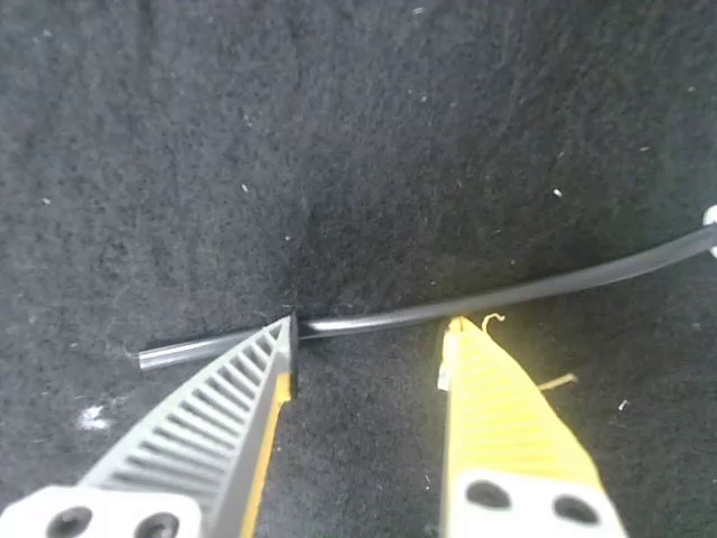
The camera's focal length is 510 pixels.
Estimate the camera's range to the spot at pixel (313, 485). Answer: Somewhere near 13.5 centimetres.
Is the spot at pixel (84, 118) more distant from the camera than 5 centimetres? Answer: yes
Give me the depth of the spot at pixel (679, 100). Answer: The camera is 10.3 centimetres from the spot at pixel (679, 100).
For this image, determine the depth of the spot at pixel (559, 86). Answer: Looks like 10.1 centimetres.
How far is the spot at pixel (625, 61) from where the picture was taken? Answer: I'd say 10.0 centimetres.
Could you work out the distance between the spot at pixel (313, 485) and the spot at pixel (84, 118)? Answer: It's about 10.3 centimetres.
